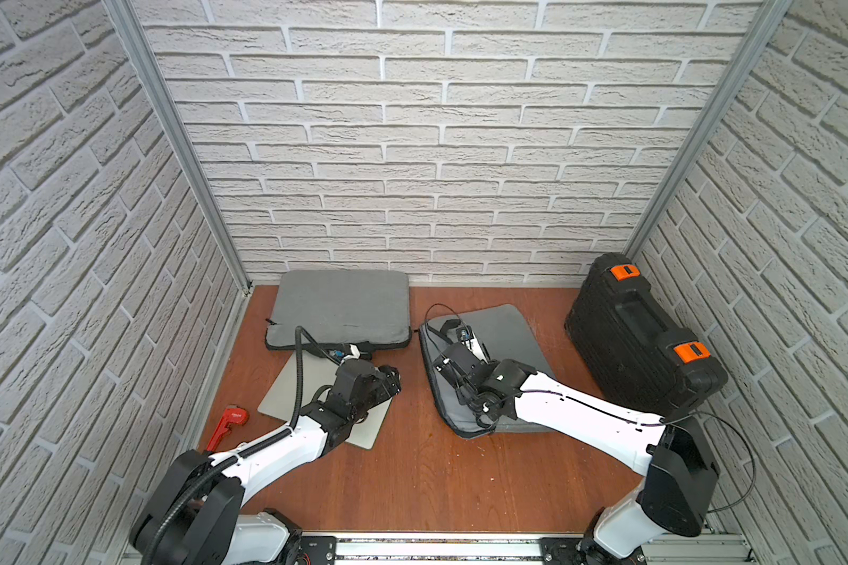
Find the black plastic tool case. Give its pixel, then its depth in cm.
(633, 352), 84.8 cm
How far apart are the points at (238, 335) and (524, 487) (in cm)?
86.2
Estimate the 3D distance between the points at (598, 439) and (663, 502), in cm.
9.1
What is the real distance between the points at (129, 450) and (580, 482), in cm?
94.5
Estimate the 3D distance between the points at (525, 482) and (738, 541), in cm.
43.8
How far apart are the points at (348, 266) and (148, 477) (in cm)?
74.3
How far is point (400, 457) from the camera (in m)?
0.888
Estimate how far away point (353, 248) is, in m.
1.174
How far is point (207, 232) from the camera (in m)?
1.053
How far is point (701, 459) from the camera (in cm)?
45.9
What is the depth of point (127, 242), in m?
0.747
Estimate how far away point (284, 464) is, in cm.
53.6
